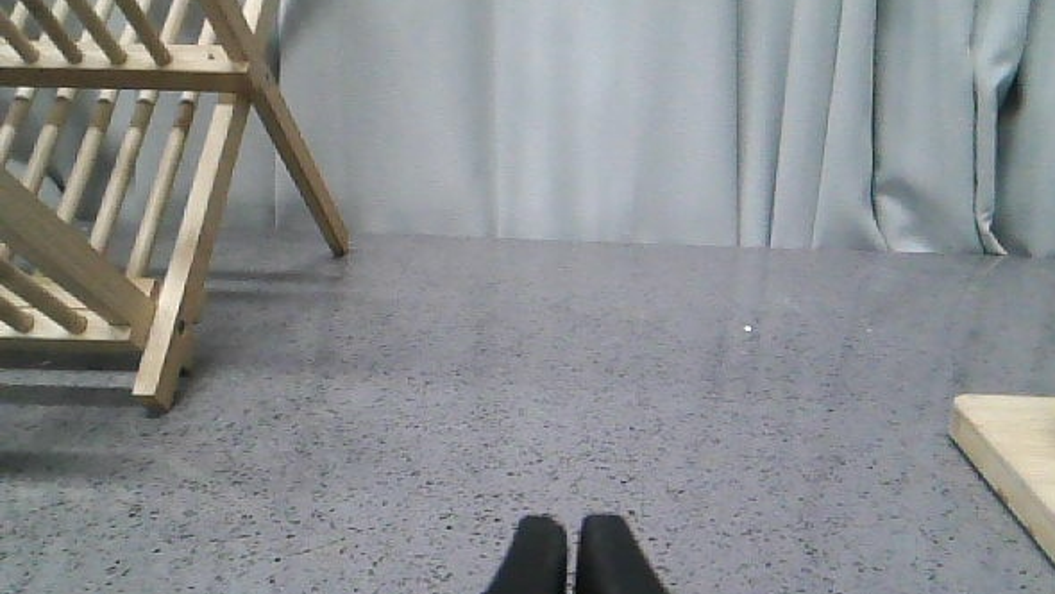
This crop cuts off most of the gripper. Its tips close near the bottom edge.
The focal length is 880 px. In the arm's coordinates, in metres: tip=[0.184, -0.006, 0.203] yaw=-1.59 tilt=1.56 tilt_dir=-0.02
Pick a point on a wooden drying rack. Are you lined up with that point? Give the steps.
Wooden drying rack: pixel (135, 151)
Going straight down, the gripper lands: below the picture
Gap right in the picture ~ -0.222 m
Gap up in the picture ~ 0.372 m
Picture right, in the arm's axes = (cos(yaw), sin(yaw)) = (cos(-1.59), sin(-1.59)) = (-0.019, -1.000)
Picture up, in the arm's axes = (-sin(yaw), cos(yaw)) = (1.000, -0.019)
Move = gap right * picture right + gap up * picture up = -0.222 * (-0.019, -1.000) + 0.372 * (1.000, -0.019) = (0.376, 0.215) m
Target = tip + move = (0.184, -0.006) + (0.376, 0.215) = (0.560, 0.209) m
Distance to move = sqrt(0.376**2 + 0.215**2) = 0.433 m
Lined up (within 0.02 m)? 0.433 >= 0.02, so no
